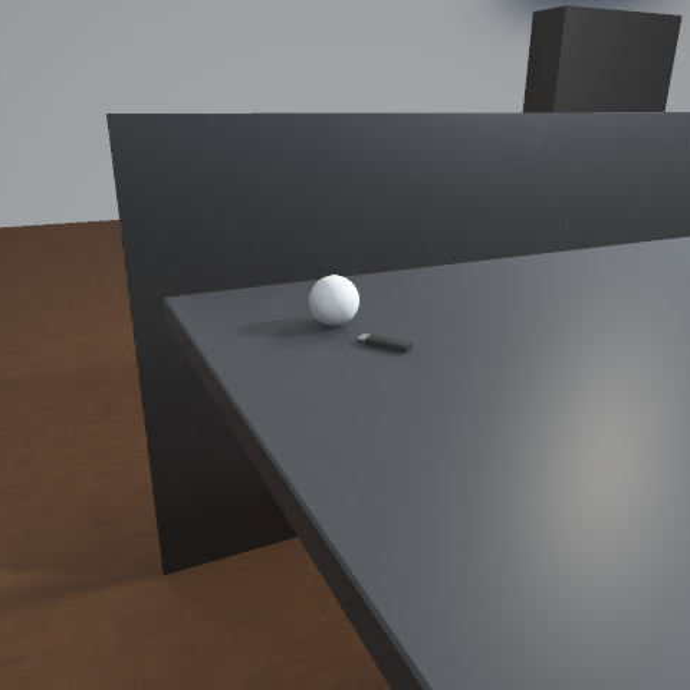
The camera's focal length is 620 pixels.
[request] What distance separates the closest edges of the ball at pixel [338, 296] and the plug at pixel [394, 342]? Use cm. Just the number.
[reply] 3.0
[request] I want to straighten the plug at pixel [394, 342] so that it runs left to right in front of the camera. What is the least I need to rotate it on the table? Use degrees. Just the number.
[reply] 29
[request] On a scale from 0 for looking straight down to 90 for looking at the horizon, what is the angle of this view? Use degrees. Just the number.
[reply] 69
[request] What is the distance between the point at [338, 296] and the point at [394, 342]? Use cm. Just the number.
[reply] 7.6
